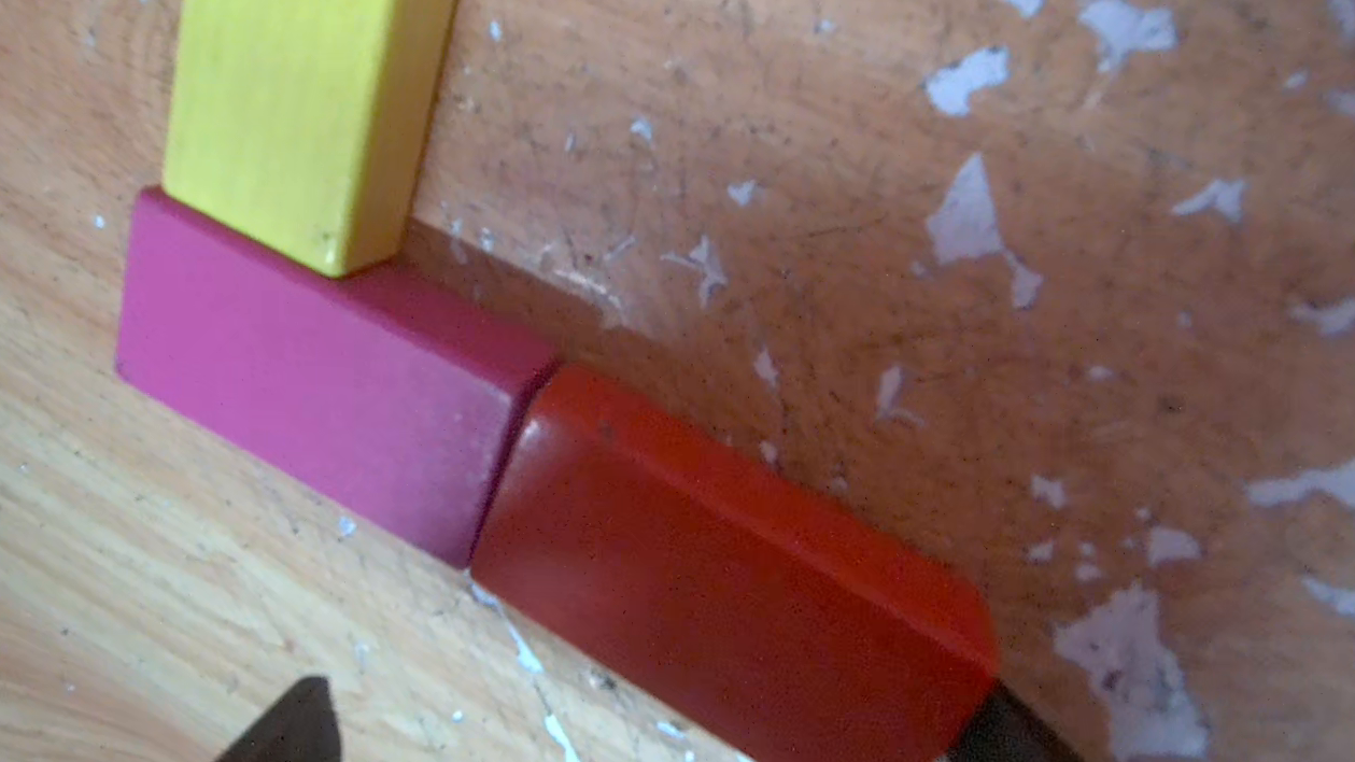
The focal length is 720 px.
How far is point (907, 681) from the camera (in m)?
0.083
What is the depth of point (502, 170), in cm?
10.0
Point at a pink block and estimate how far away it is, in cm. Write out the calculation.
Pixel: (366, 381)
Edge pixels: (262, 458), (358, 273)
Span in pixels = √((358 − 262)² + (458 − 273)²) = 208 px
Real span ≈ 2.9 cm
Depth = focal length × real span / span in pixels = 720 × 2.9 / 208 = 10.0 cm
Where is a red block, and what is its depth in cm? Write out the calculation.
Pixel: (818, 641)
Edge pixels: (511, 455), (959, 730)
Span in pixels = √((959 − 511)² + (730 − 455)²) = 526 px
Real span ≈ 6.0 cm
Depth = focal length × real span / span in pixels = 720 × 6.0 / 526 = 8.2 cm
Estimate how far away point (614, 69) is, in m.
0.092
